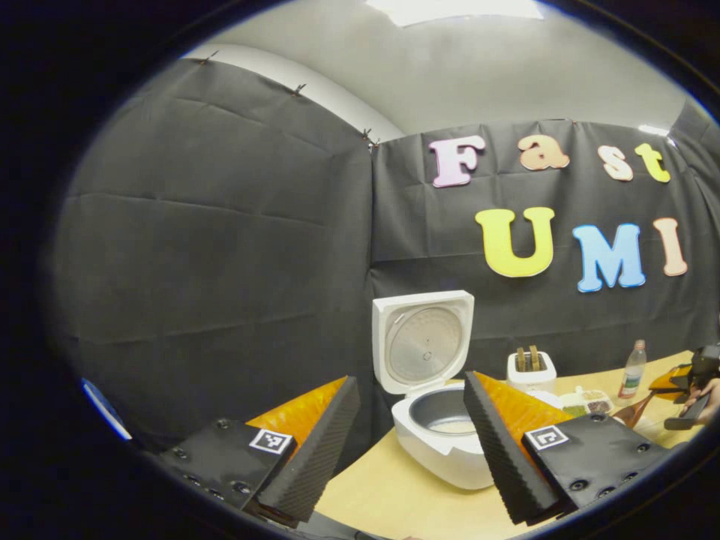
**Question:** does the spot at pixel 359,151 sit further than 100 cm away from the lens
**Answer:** yes

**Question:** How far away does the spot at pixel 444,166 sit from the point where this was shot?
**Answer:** The depth is 110.1 cm.

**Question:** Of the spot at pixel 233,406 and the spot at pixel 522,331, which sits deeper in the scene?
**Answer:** I'd go with the spot at pixel 522,331.

